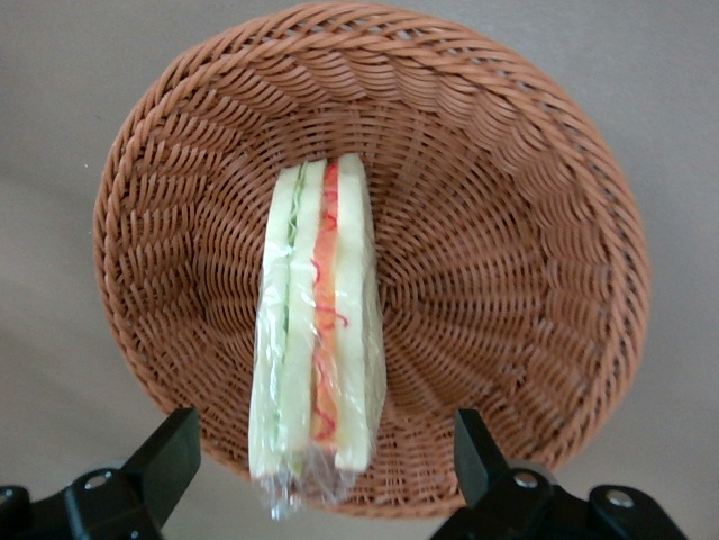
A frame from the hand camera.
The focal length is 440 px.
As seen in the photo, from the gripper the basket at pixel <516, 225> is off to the right.
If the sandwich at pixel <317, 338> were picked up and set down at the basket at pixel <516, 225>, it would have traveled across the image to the right.
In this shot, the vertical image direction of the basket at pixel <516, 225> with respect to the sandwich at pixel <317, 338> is up.
